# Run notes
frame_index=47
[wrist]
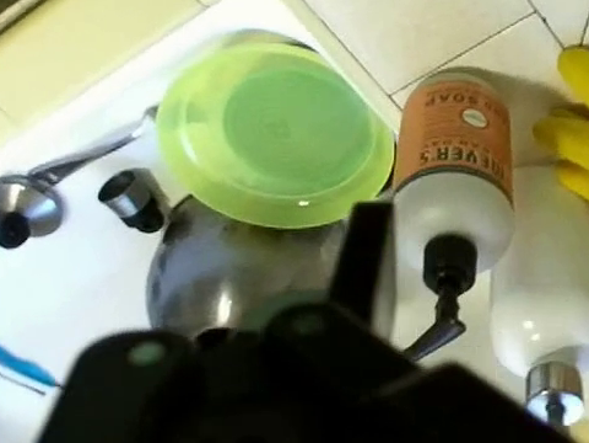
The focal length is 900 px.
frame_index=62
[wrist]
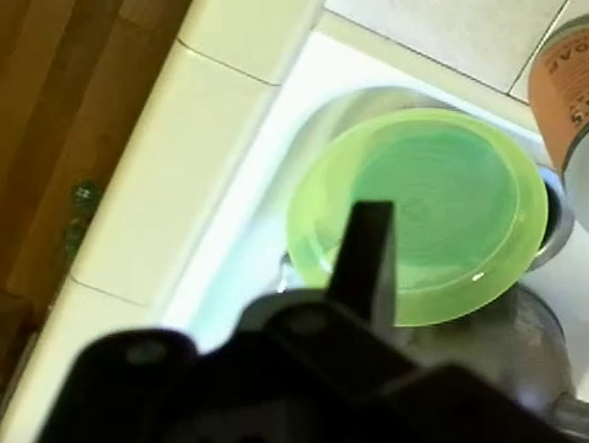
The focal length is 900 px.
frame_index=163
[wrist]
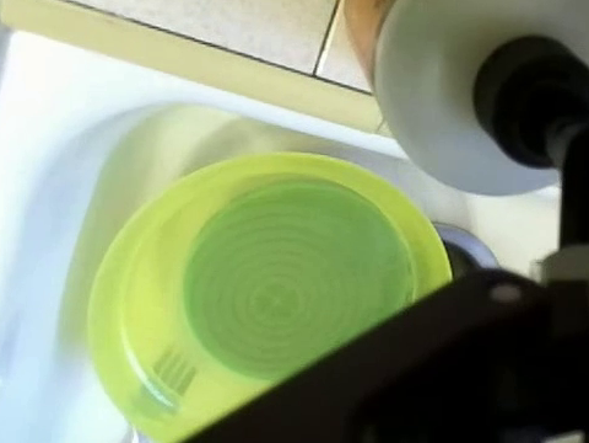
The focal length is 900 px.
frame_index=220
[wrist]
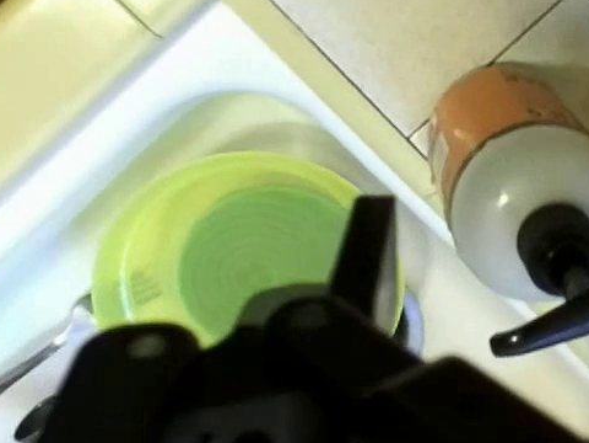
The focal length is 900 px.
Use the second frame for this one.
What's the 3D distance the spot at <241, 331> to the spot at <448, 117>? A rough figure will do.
0.48 m
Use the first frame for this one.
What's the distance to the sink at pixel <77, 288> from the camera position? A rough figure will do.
0.96 m
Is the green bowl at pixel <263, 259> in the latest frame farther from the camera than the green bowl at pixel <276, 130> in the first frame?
no
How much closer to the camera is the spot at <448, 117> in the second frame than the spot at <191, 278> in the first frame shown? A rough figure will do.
0.22 m
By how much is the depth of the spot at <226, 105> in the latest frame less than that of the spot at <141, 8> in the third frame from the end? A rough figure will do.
0.85 m
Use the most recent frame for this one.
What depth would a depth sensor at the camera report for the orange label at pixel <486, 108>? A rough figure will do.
0.35 m
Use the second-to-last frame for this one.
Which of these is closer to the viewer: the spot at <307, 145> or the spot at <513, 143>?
the spot at <513, 143>
